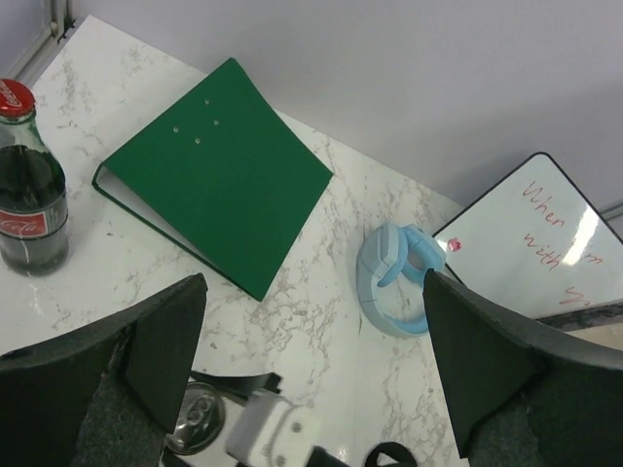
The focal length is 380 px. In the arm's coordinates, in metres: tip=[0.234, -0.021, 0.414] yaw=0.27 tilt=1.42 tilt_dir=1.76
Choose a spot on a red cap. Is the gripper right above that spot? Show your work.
Red cap: at (16, 96)
Where the gripper would land: (148, 396)
Gap right in the picture ≈ -0.155 m
Gap up in the picture ≈ 0.142 m
Picture right, in the arm's axes = (cos(yaw), sin(yaw)) = (cos(0.27), sin(0.27)) = (0.964, 0.267)
Picture up, in the arm's axes = (-sin(yaw), cos(yaw)) = (-0.267, 0.964)
Move = gap right × picture right + gap up × picture up = -0.155 × (0.964, 0.267) + 0.142 × (-0.267, 0.964) = (-0.187, 0.096) m
Target = tip + move = (0.234, -0.021) + (-0.187, 0.096) = (0.047, 0.075) m
Distance to move = √((-0.187)² + 0.096²) = 0.210 m
Lined up (within 0.02 m)? 0.210 ≥ 0.02, so no
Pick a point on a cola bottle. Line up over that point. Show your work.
Cola bottle: at (33, 198)
Where the gripper would land: (148, 396)
Gap right in the picture ≈ -0.145 m
Gap up in the picture ≈ 0.124 m
Picture right, in the arm's axes = (cos(yaw), sin(yaw)) = (cos(0.27), sin(0.27)) = (0.964, 0.267)
Picture up, in the arm's axes = (-sin(yaw), cos(yaw)) = (-0.267, 0.964)
Move = gap right × picture right + gap up × picture up = -0.145 × (0.964, 0.267) + 0.124 × (-0.267, 0.964) = (-0.173, 0.081) m
Target = tip + move = (0.234, -0.021) + (-0.173, 0.081) = (0.061, 0.060) m
Distance to move = √((-0.173)² + 0.081²) = 0.191 m
Already lined up (within 0.02 m)? 0.191 ≥ 0.02, so no
